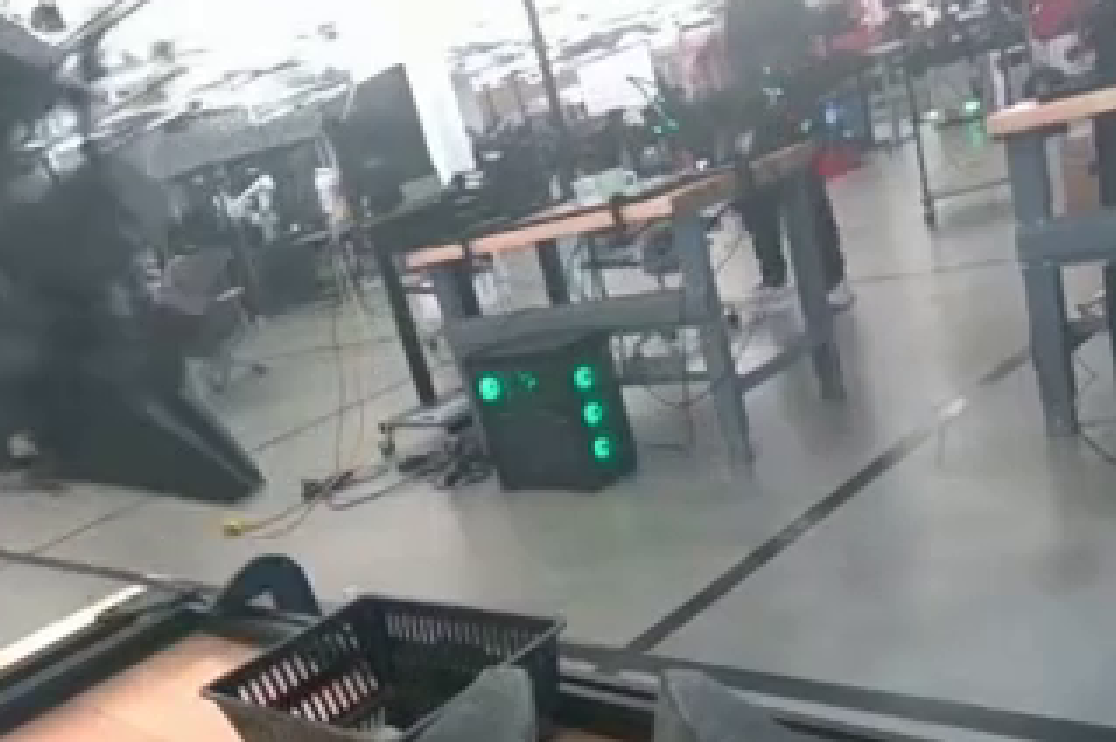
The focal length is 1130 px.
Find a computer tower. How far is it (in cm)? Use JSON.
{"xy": [540, 379], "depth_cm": 382.7}
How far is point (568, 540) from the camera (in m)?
3.507
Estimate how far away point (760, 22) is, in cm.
364.3
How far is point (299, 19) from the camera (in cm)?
459.7
